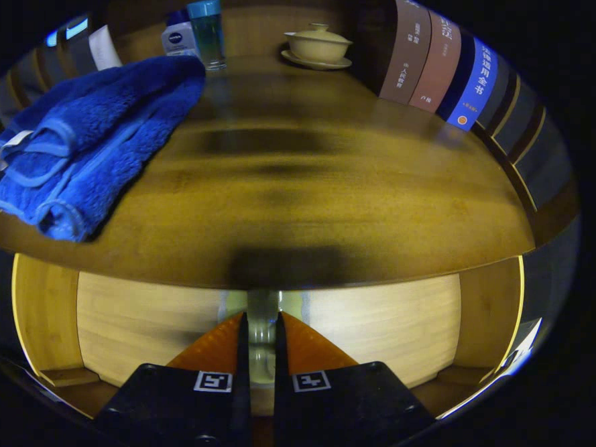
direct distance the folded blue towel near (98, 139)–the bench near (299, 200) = 11.6 centimetres
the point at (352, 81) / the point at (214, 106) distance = 15.2 centimetres
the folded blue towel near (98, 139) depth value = 7.0 centimetres
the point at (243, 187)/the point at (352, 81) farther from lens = the point at (352, 81)
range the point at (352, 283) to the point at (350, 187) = 5.5 centimetres
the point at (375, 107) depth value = 15.9 centimetres
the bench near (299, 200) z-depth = 10.5 centimetres
